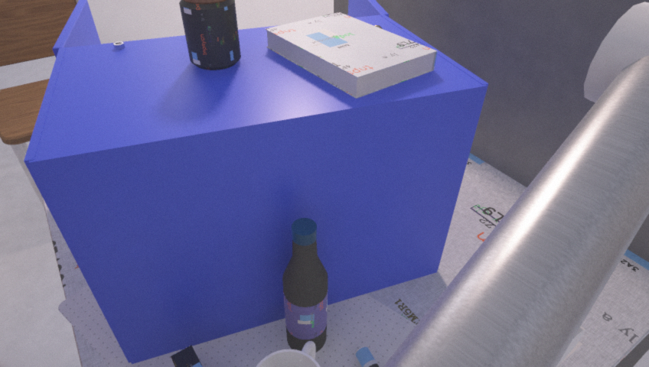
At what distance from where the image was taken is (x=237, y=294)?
599 mm

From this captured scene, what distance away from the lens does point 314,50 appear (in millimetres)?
540

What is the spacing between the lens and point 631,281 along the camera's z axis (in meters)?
0.74

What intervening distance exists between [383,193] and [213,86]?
0.26 m

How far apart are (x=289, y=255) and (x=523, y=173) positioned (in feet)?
1.99

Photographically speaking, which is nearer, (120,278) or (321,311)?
(120,278)

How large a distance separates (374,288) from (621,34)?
1.677 feet

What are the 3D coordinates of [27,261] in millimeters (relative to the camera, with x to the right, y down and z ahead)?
(-1084, 284, 1561)

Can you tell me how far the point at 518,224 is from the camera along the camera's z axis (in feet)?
0.72

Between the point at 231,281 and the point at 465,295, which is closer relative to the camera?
the point at 465,295

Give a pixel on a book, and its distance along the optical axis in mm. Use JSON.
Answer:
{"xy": [350, 53], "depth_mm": 535}

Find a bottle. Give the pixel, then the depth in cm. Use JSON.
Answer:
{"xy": [305, 289], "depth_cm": 53.5}

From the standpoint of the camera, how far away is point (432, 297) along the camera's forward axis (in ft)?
2.32

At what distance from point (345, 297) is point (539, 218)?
1.684 feet

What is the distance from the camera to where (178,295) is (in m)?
0.56

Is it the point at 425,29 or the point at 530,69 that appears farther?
the point at 425,29

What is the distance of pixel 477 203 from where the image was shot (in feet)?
2.93

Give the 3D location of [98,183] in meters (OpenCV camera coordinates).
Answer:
(-0.225, 0.000, 0.425)

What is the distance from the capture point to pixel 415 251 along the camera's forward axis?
68.8 centimetres
